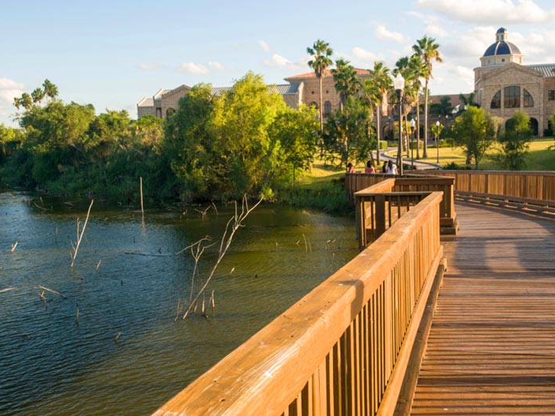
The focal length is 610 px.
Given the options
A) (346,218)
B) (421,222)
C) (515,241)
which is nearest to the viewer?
(421,222)

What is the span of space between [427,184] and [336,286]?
11.5 m

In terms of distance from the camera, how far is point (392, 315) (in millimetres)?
4323

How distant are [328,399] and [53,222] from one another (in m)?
34.1

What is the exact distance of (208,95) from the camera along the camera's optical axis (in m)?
46.7

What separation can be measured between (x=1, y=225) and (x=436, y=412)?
3263 cm

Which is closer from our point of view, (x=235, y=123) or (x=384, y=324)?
(x=384, y=324)

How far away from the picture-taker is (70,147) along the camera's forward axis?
65680 mm

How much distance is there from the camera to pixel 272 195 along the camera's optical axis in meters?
43.0

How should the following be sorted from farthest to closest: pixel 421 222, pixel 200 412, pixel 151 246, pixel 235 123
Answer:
pixel 235 123 → pixel 151 246 → pixel 421 222 → pixel 200 412

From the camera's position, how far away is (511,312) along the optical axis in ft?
21.6

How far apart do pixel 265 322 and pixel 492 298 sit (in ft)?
27.4

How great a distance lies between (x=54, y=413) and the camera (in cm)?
1059

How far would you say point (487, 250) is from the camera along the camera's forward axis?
10.5 meters

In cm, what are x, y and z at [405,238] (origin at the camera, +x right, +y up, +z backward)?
(100, -24, -472)

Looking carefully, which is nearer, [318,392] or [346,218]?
[318,392]

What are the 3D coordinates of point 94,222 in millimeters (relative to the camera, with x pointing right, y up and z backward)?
(-10086, -826, -33693)

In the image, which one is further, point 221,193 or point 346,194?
point 221,193

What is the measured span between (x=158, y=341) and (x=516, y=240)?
7927 mm

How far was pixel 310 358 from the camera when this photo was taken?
2141mm

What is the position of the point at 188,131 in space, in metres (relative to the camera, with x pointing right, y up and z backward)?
(-6.60, 5.67, -45.15)

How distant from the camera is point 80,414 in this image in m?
10.5

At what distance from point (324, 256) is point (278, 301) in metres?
6.38
